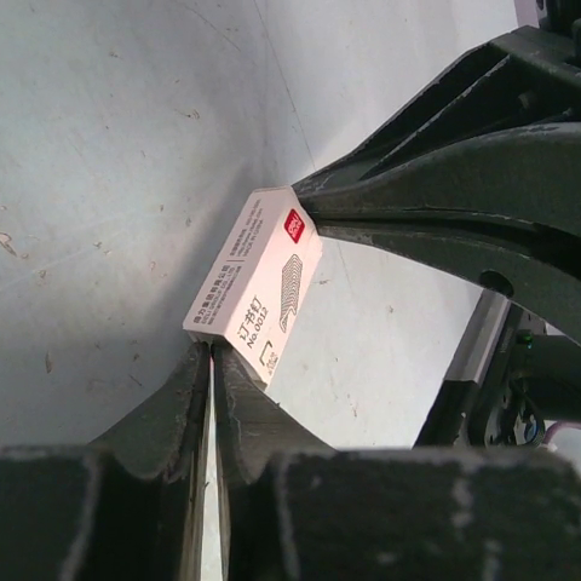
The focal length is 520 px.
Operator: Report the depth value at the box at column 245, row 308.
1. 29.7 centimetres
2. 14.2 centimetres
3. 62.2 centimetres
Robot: 2. 14.2 centimetres
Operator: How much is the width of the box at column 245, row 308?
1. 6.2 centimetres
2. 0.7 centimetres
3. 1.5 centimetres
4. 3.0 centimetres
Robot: 4. 3.0 centimetres
